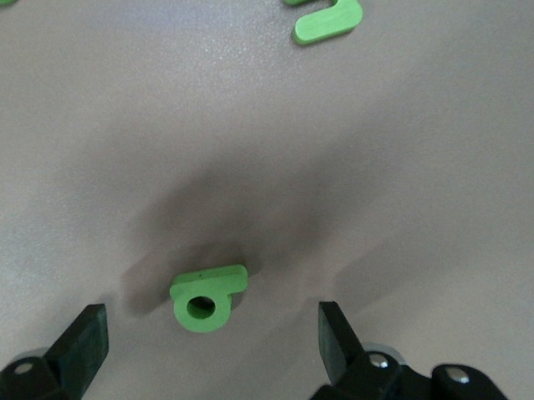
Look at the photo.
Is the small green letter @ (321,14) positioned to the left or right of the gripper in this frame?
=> Should be right.
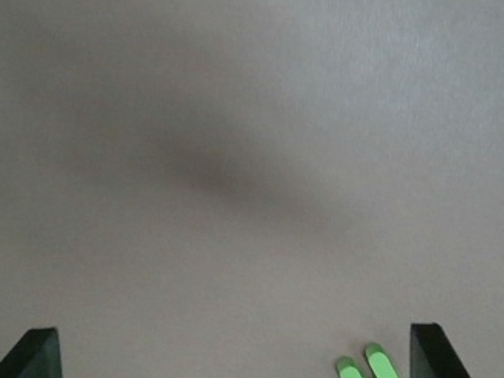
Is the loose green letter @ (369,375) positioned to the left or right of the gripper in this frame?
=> Should be right.
